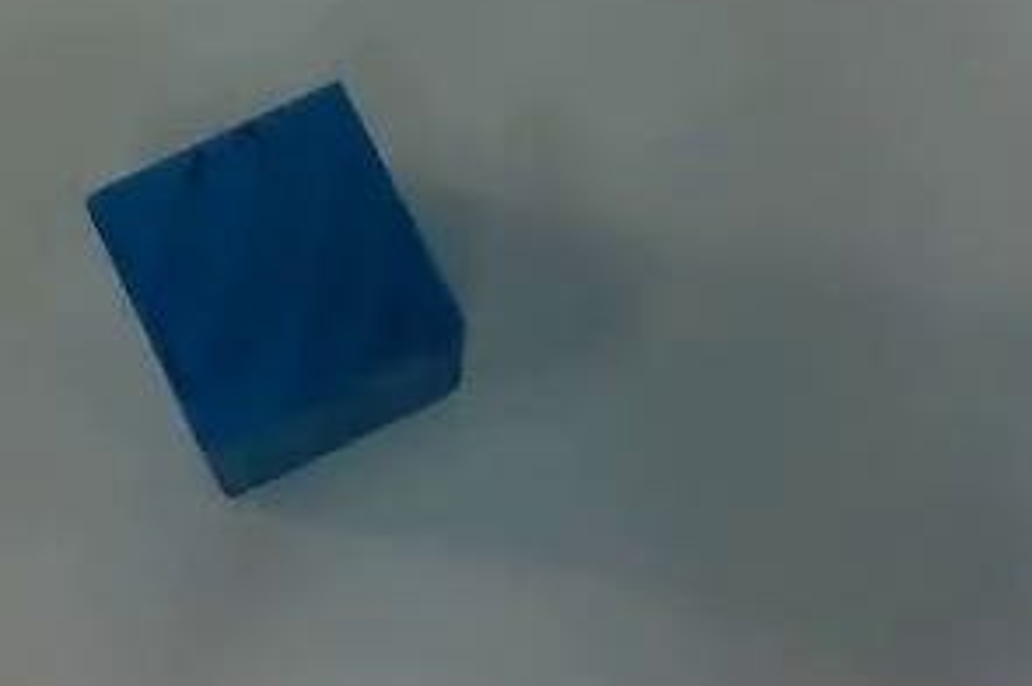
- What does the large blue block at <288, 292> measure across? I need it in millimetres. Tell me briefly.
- Somewhere near 47 millimeters.
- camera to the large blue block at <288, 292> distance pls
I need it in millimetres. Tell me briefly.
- Depth: 347 millimeters.
